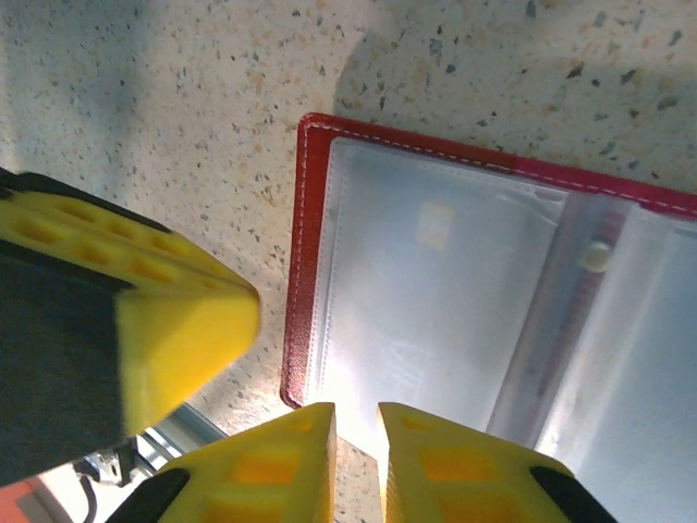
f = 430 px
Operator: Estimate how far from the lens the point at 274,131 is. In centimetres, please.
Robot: Around 13.2 centimetres
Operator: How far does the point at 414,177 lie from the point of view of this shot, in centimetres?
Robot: Around 10.0 centimetres
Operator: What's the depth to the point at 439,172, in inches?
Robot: Around 3.8 inches
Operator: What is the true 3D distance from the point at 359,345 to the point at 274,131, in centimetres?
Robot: Around 7.1 centimetres
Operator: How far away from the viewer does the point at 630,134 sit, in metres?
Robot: Around 0.081 metres
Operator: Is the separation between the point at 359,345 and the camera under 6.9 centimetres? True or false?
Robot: False
